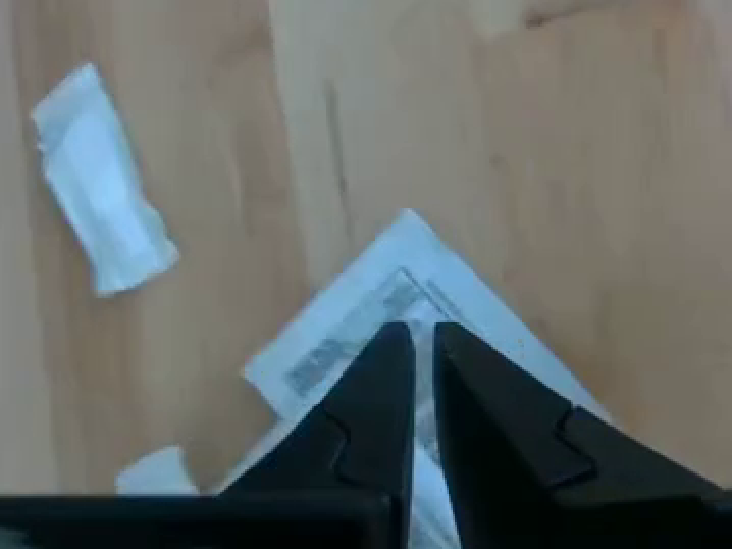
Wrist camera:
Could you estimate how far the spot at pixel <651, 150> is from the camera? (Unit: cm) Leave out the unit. 12.6
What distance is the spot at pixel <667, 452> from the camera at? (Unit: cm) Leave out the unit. 12.0
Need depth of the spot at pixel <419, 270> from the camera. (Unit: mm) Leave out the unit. 137
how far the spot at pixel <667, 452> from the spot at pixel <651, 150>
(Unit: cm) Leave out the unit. 5.6
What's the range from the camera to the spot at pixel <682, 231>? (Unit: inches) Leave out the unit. 4.8
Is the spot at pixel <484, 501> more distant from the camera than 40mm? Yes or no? yes
